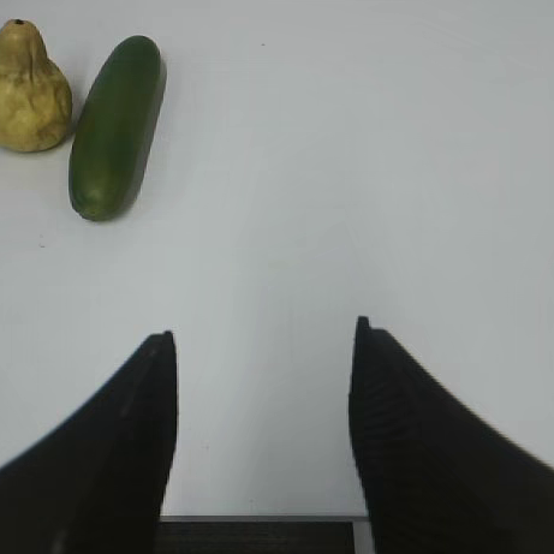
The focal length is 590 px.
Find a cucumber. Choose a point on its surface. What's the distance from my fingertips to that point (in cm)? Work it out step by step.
Where the fingertips would meet: at (265, 368), depth ≈ 12.1 cm
Cucumber: at (115, 124), depth ≈ 41.3 cm
Forward = object depth - fingertip depth = 41.3 - 12.1 = 29.2 cm
Right of the fingertips ≈ -10.7 cm
Down from the fingertips ≈ -11.0 cm
Straight-line distance = √(forward² + right² + down²) = √(29.2² + (-10.7)² + (-11.0)²) = 33.0 cm
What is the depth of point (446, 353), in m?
0.351
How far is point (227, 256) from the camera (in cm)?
39.2
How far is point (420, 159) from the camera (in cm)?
44.0
